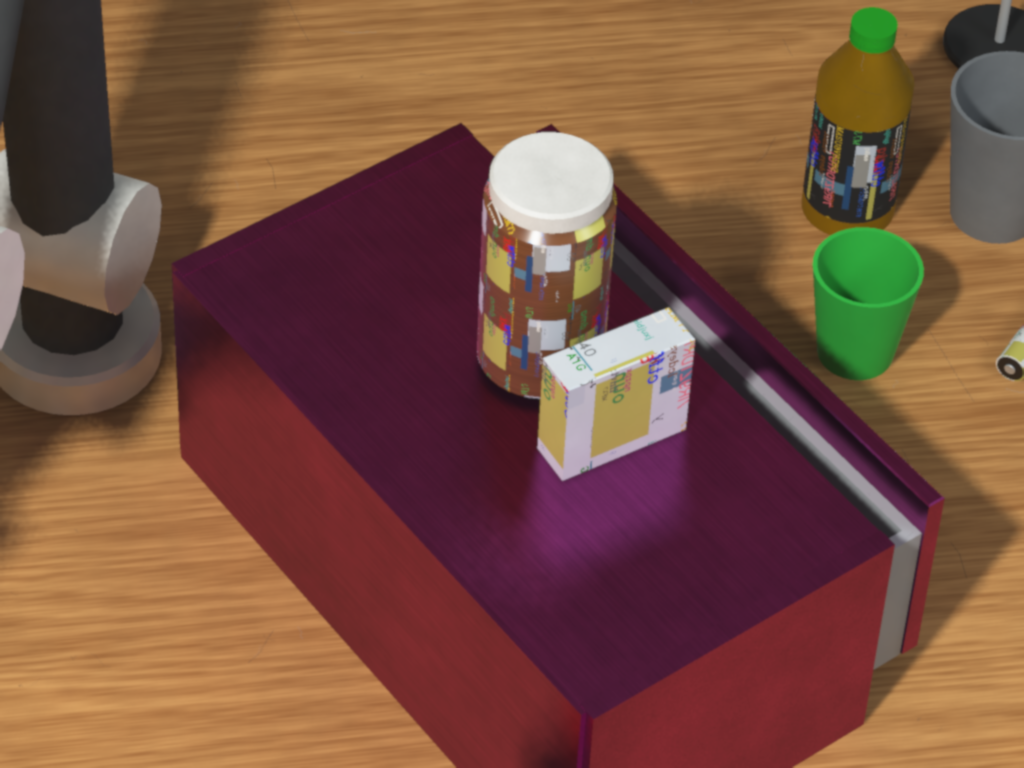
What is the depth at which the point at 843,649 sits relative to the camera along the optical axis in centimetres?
214.3

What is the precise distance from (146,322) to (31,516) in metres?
0.152

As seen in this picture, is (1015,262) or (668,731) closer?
(668,731)

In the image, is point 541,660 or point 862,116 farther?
point 862,116

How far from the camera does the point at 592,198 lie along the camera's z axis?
2061 mm

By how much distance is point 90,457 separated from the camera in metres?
2.343

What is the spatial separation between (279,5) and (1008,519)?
0.660 metres

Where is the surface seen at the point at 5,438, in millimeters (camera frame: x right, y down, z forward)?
(-319, 34, 2351)

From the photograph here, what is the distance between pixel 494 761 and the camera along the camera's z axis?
214.0 cm

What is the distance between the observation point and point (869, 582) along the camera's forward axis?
6.922 ft

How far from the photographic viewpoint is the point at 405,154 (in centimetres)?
229.6

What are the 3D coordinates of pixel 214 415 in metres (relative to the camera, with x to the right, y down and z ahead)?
(-0.181, 0.019, 2.267)

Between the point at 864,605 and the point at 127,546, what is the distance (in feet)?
1.542

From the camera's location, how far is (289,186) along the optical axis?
8.238 feet

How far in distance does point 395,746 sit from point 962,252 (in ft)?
1.832

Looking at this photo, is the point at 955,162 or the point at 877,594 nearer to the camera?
the point at 877,594

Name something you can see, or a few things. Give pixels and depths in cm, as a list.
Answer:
- box (615,393): 209.1 cm
- bottle (858,128): 242.1 cm

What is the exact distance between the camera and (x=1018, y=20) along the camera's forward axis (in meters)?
2.637
